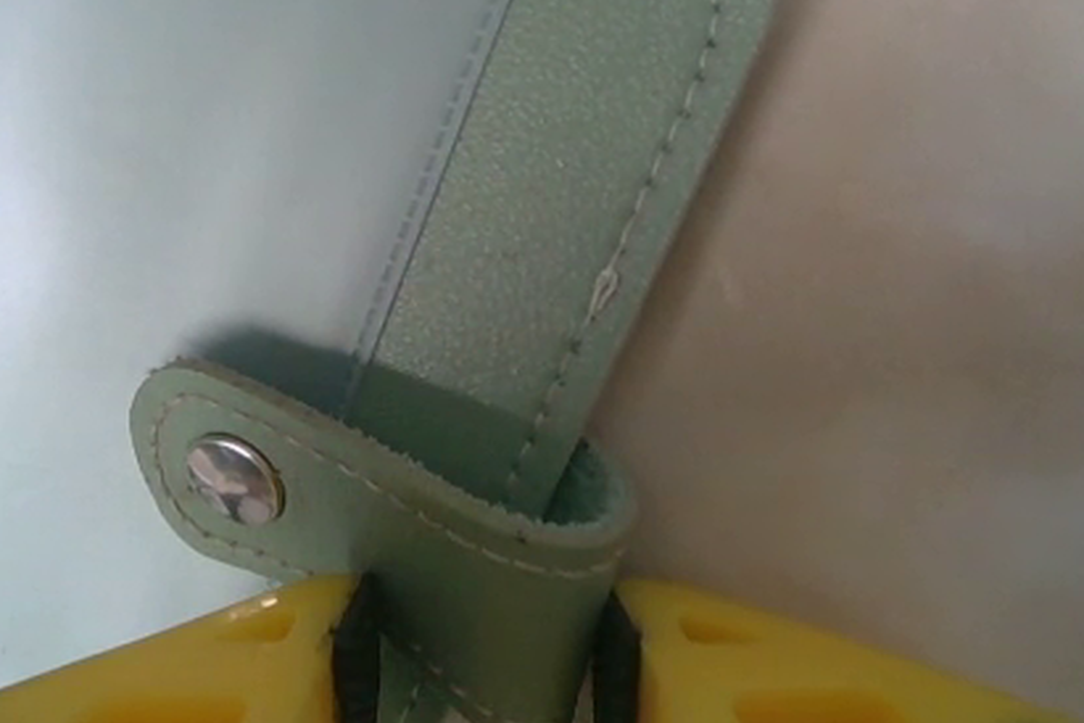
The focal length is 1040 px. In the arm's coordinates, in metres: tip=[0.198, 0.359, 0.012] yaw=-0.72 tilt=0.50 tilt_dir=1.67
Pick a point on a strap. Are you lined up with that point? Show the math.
Strap: pixel (497, 592)
Where the gripper would land: (490, 625)
Gap right in the picture ≈ 0.004 m
Gap up in the picture ≈ 0.009 m
Picture right, in the arm's axes = (cos(yaw), sin(yaw)) = (cos(-0.72), sin(-0.72)) = (0.752, -0.659)
Picture up, in the arm's axes = (-sin(yaw), cos(yaw)) = (0.659, 0.752)
Move = gap right × picture right + gap up × picture up = 0.004 × (0.752, -0.659) + 0.009 × (0.659, 0.752) = (0.009, 0.004) m
New position = tip + move = (0.198, 0.359) + (0.009, 0.004) = (0.207, 0.363) m
Length of the move = √(0.009² + 0.004²) = 0.010 m
Lined up (within 0.02 m)? 0.010 < 0.02, so yes
